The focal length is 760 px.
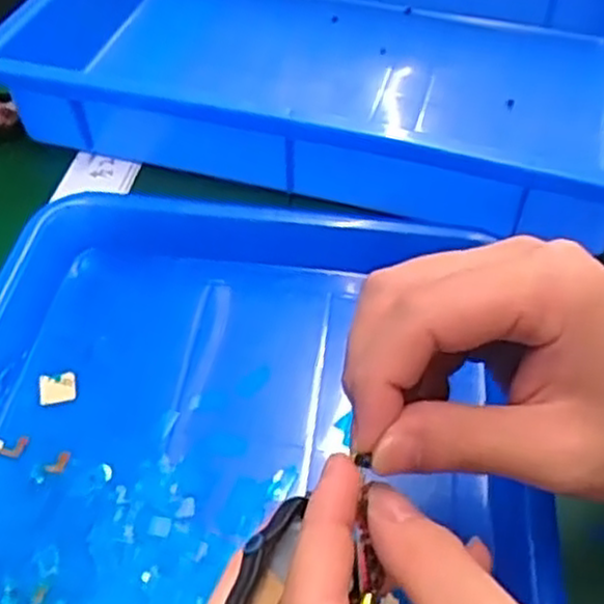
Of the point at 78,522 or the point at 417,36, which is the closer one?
the point at 78,522

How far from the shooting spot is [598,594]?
0.295 meters

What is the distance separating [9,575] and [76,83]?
24.4 centimetres

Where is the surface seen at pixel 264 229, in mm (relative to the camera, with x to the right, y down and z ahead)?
(-19, -37, 389)

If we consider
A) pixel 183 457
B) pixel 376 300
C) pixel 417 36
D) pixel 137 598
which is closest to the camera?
pixel 376 300

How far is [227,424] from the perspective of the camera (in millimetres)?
335

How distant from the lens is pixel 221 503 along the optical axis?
312 mm

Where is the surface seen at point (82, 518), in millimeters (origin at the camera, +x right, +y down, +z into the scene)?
(-88, 86, 307)

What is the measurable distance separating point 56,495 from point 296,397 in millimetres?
108

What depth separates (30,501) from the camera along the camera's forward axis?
31.1cm

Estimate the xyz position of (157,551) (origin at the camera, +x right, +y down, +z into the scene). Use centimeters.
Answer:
(-5.6, 9.6, 29.8)

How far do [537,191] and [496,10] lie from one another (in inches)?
8.65

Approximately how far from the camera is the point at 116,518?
307mm

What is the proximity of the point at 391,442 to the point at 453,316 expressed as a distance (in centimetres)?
3.9

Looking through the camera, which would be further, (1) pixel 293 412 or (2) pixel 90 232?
(2) pixel 90 232

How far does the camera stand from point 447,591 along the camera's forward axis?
0.189m

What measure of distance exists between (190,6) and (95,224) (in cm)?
24.1

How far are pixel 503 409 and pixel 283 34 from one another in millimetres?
377

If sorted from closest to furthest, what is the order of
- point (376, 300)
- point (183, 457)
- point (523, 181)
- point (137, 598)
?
point (376, 300) → point (137, 598) → point (183, 457) → point (523, 181)

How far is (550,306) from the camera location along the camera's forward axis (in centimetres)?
20.7

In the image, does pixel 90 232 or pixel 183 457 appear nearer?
pixel 183 457

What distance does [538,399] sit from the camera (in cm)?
22.3

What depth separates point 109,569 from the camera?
0.294 m
